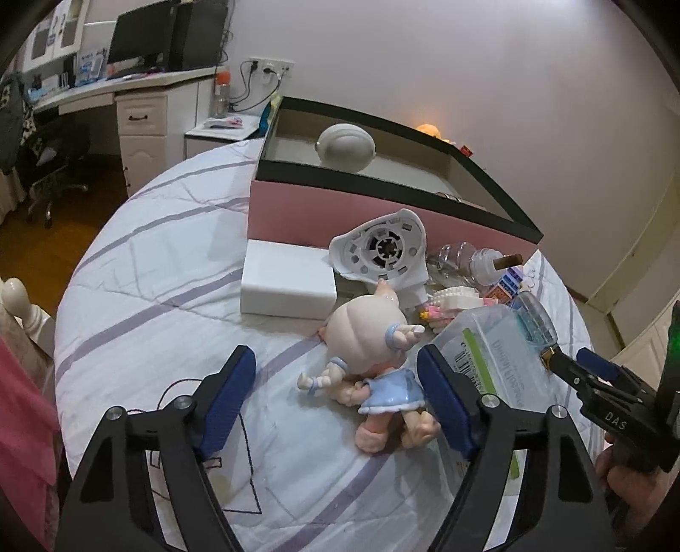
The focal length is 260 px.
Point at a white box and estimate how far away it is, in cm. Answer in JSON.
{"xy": [287, 280], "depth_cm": 13.1}
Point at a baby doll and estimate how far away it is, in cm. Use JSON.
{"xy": [366, 336], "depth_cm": 11.0}
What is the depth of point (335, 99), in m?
1.123
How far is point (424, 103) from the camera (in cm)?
108.4
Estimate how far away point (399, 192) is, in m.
0.162
